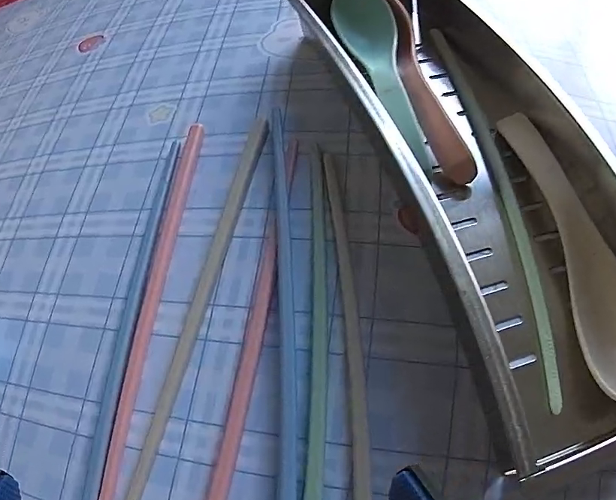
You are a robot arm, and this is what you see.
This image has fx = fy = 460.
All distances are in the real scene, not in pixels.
The distance of the point at (409, 293) from the point at (190, 301) is about 93 mm.
From where the picture was taken, the point at (554, 215) is about 179 mm away.
Of the point at (586, 197) and the point at (211, 165), the one farther from the camera is the point at (211, 165).
A straight line from the point at (586, 197) to the point at (211, 165) would be 181 mm long.
Seen from the camera, the point at (190, 301) lies at a depth of 195 mm.
The distance between the lens and the point at (409, 293) is 185 mm.
In this photo, of the point at (201, 187) and the point at (182, 486), the more distant one is the point at (201, 187).
